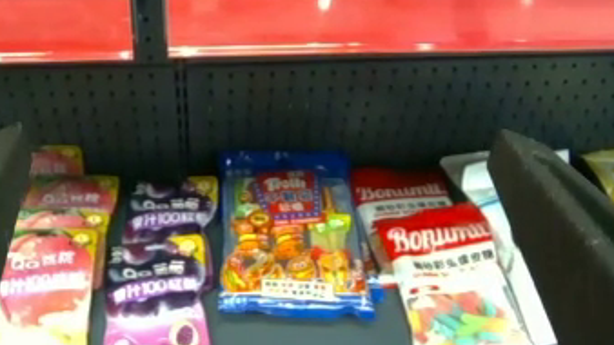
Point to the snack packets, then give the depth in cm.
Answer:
(286, 233), 66.4 cm

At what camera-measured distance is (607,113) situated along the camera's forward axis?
83.1 centimetres

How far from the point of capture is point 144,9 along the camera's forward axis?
304 millimetres

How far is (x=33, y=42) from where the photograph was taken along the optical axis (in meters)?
0.291

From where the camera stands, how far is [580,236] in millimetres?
101

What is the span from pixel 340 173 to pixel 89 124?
31.6cm

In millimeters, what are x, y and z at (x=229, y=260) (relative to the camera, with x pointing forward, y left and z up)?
(628, 83, -96)

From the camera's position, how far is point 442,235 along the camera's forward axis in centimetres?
67.6

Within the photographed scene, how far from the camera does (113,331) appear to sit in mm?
573

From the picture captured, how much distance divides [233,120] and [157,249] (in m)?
0.189

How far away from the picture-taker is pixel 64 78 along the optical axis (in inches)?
25.50

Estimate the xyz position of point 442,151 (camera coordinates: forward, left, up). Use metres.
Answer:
(0.828, -0.179, 0.027)

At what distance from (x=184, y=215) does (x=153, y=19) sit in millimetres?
409

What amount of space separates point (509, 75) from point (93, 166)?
0.531 m

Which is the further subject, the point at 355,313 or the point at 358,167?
the point at 358,167

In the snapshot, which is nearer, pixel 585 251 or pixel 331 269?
pixel 585 251

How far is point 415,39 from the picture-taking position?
0.326 m
